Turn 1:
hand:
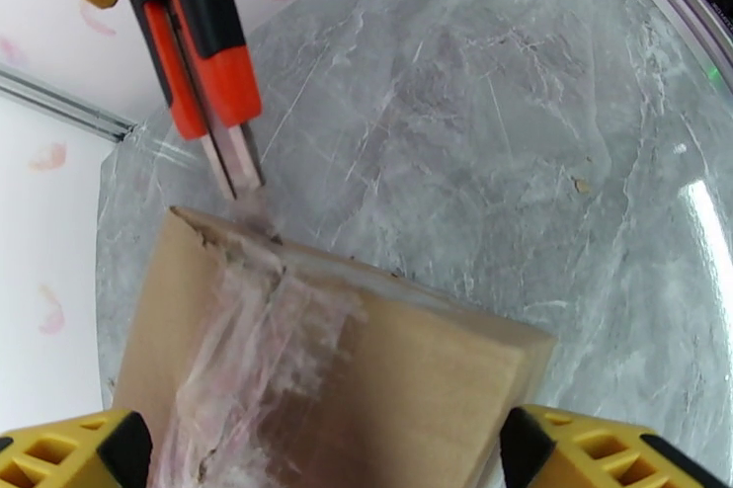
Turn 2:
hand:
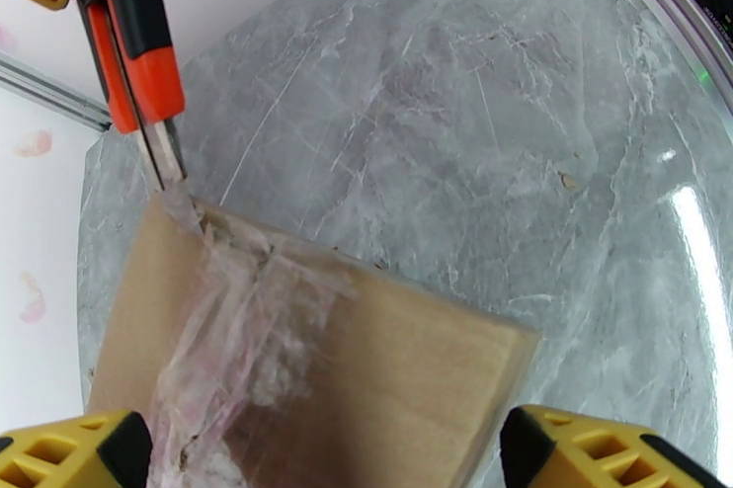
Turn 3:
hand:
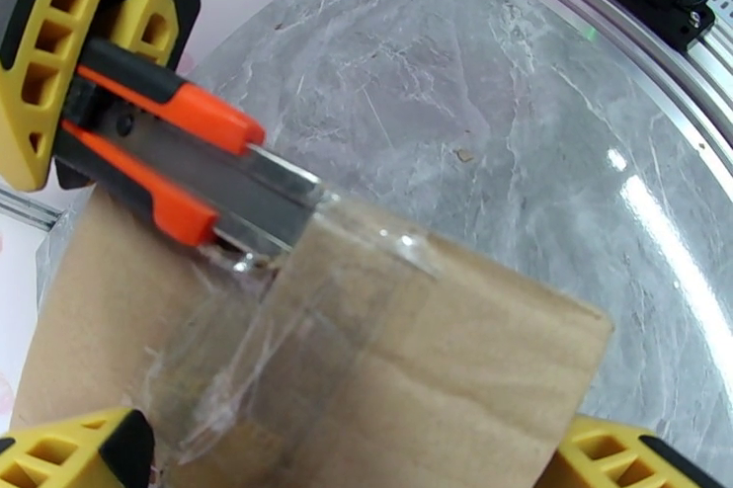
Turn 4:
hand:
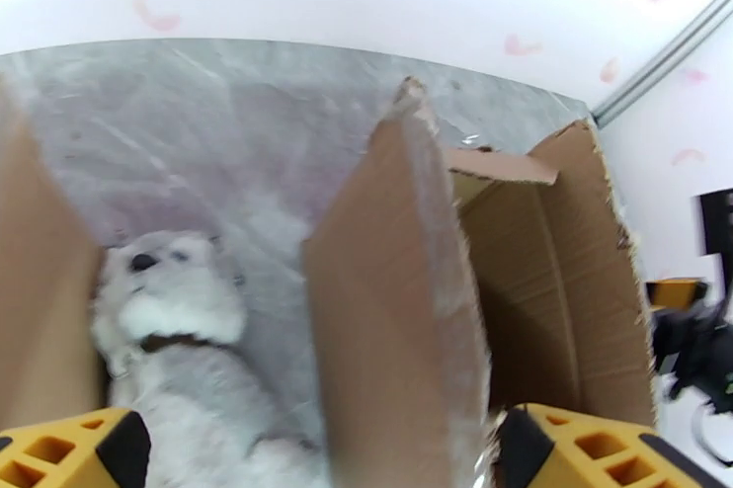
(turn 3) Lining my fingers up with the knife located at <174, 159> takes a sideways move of 3.6 cm left.
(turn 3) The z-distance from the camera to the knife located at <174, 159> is 8.7 cm.
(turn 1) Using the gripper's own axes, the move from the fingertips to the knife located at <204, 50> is 3.3 cm left, 8.2 cm up and 4.5 cm forward.
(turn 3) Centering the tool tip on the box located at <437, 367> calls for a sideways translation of 1.5 cm right.
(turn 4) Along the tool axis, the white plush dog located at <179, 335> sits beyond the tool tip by 12.6 cm.
